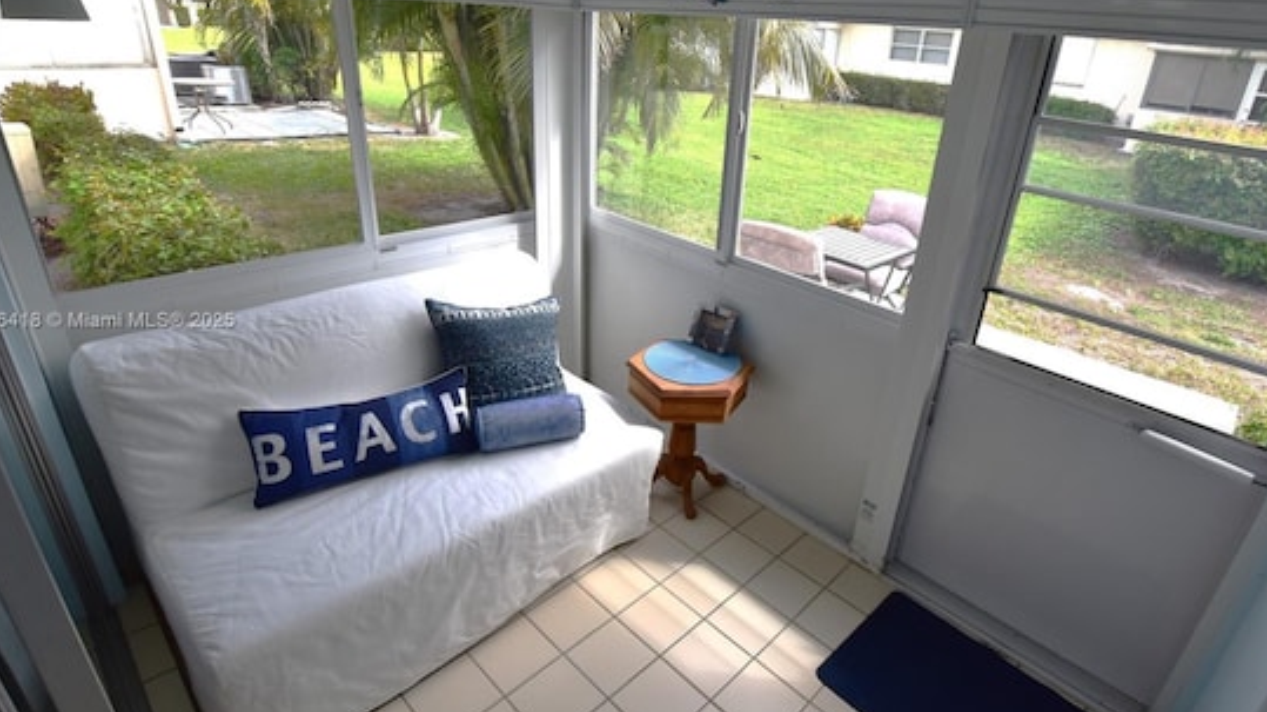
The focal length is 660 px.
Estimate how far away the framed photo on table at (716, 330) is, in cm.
275.0
